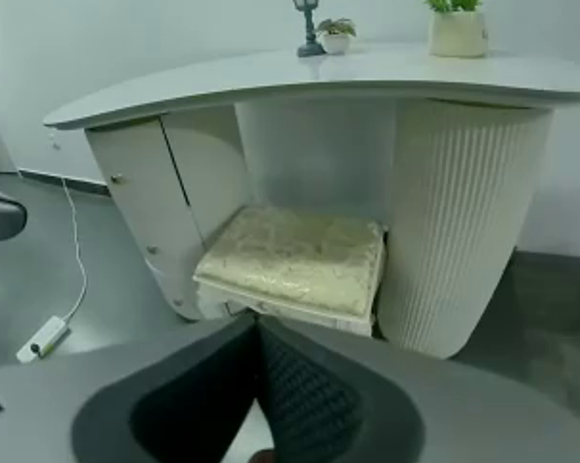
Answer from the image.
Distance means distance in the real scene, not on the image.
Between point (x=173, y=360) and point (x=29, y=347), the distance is 129cm.
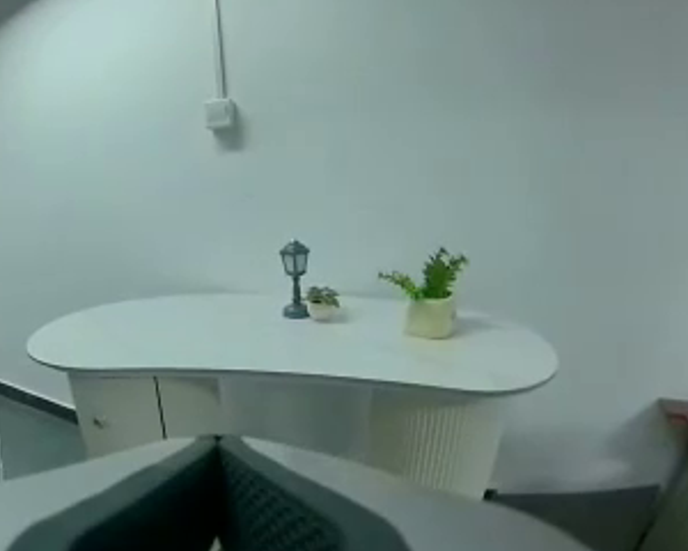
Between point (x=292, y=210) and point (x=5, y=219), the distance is 152cm.
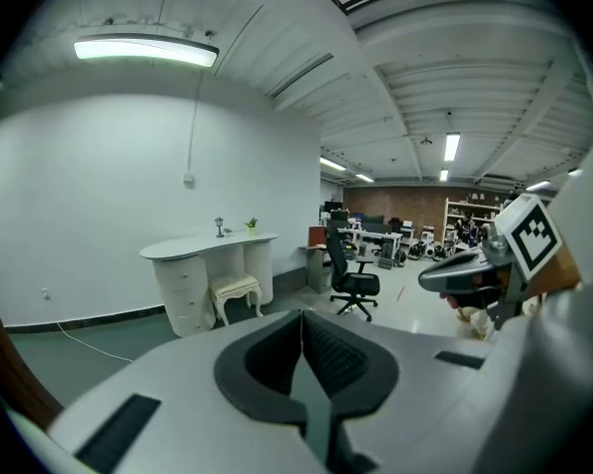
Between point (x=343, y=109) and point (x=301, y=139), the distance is 87cm.
